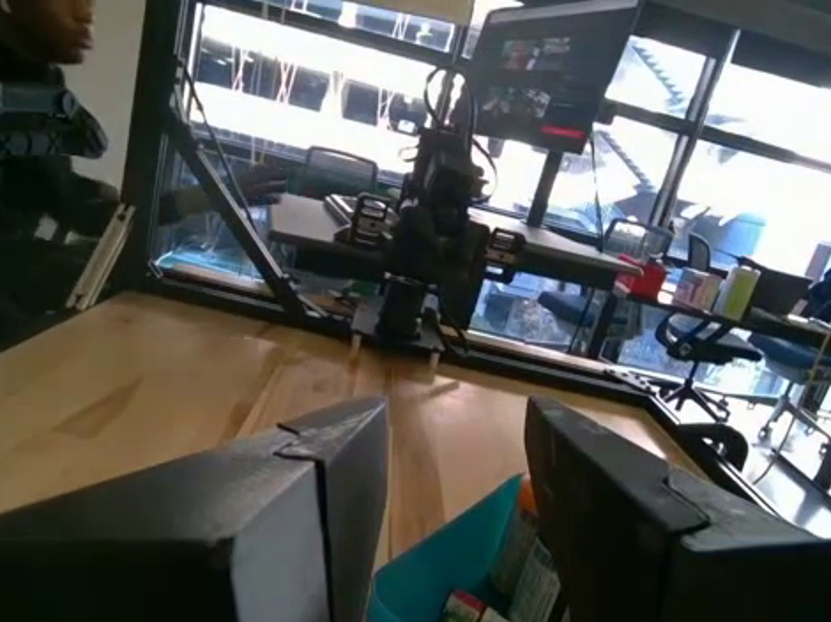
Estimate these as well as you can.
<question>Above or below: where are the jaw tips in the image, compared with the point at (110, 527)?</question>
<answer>In the image, the jaw tips are above the point at (110, 527).</answer>
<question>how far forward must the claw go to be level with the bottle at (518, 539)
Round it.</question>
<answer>About 19 cm.</answer>
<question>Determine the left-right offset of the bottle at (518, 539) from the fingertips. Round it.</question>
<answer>6 cm right.</answer>
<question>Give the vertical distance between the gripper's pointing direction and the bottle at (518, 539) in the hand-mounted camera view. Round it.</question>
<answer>That's 20 cm down, gripper frame.</answer>
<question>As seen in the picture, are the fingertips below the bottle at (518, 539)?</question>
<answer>No.</answer>
